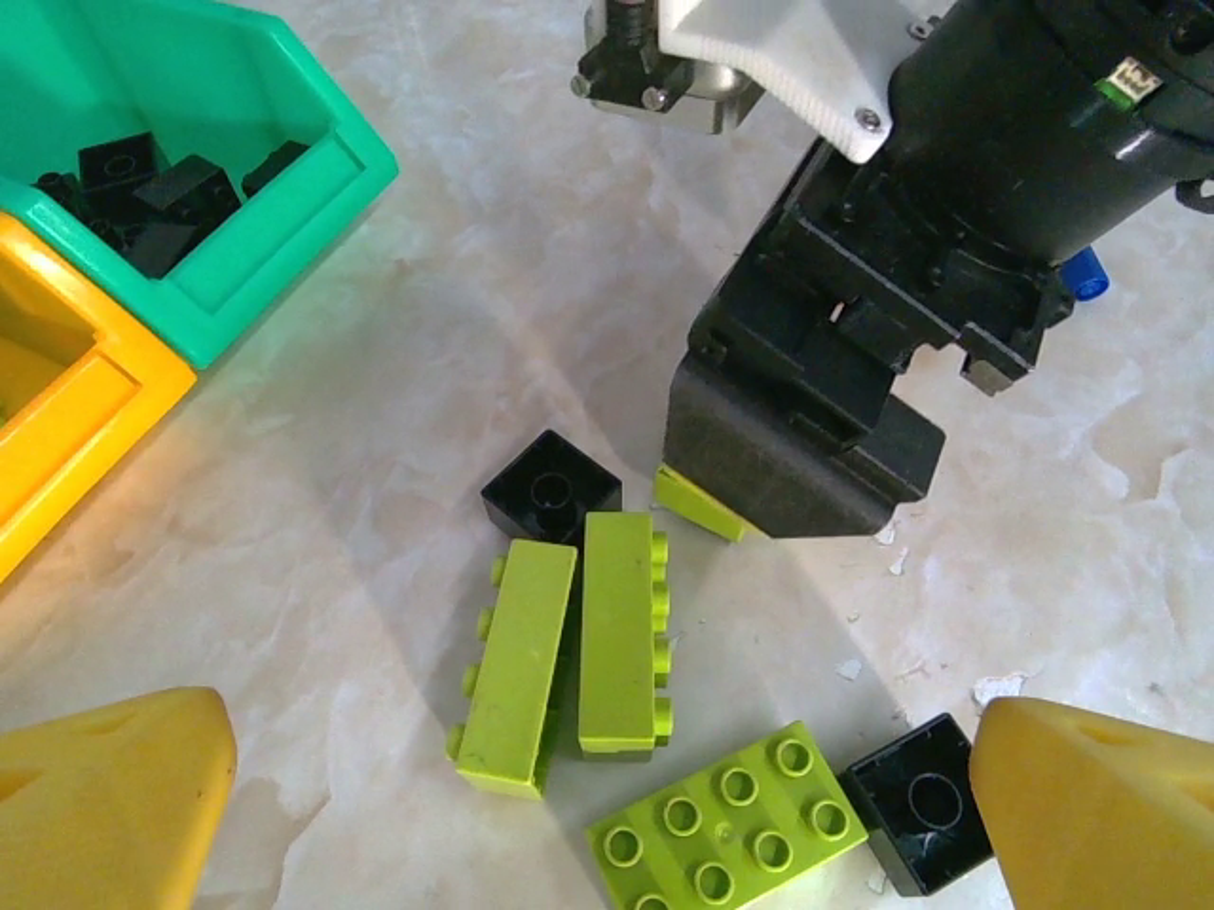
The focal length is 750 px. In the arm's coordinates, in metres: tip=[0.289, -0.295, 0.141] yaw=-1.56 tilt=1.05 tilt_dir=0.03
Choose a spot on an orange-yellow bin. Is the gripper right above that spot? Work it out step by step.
Orange-yellow bin: at (90, 380)
Going straight down, the gripper lands at: (610, 842)
Gap right in the image ≈ -0.164 m
Gap up in the image ≈ 0.126 m
Image right, in the arm's axes = (cos(yaw), sin(yaw)) = (cos(-1.56), sin(-1.56)) = (0.011, -1.000)
Image up, in the arm's axes = (-sin(yaw), cos(yaw)) = (1.000, 0.011)
Move = gap right * image right + gap up * image up = -0.164 * (0.011, -1.000) + 0.126 * (1.000, 0.011) = (0.124, 0.165) m
Target = tip + move = (0.289, -0.295) + (0.124, 0.165) = (0.413, -0.130) m
Length of the move = sqrt(0.124^2 + 0.165^2) = 0.206 m
Lined up (within 0.02 m)? 0.206 >= 0.02, so no
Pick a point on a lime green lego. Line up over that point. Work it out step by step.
Lime green lego: at (727, 835)
Going straight down, the gripper lands at: (610, 842)
Gap right in the image ≈ 0.028 m
Gap up in the image ≈ 0.002 m
Image right, in the arm's axes = (cos(yaw), sin(yaw)) = (cos(-1.56), sin(-1.56)) = (0.011, -1.000)
Image up, in the arm's axes = (-sin(yaw), cos(yaw)) = (1.000, 0.011)
Move = gap right * image right + gap up * image up = 0.028 * (0.011, -1.000) + 0.002 * (1.000, 0.011) = (0.002, -0.028) m
Target = tip + move = (0.289, -0.295) + (0.002, -0.028) = (0.291, -0.323) m
Length of the move = sqrt(0.002^2 + (-0.028)^2) = 0.028 m
Already lined up (within 0.02 m)? 0.028 >= 0.02, so no
